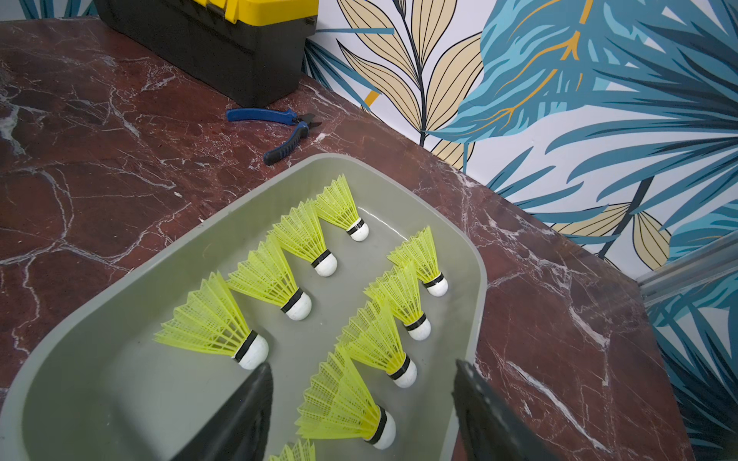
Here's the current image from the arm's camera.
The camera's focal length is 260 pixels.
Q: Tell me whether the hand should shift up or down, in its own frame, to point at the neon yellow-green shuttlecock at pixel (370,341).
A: down
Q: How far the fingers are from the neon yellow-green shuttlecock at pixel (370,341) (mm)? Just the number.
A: 141
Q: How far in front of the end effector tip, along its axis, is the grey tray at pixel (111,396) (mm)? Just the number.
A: 54
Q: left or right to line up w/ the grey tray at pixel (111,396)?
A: left
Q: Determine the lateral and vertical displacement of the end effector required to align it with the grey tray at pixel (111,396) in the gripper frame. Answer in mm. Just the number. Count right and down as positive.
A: [-185, 100]
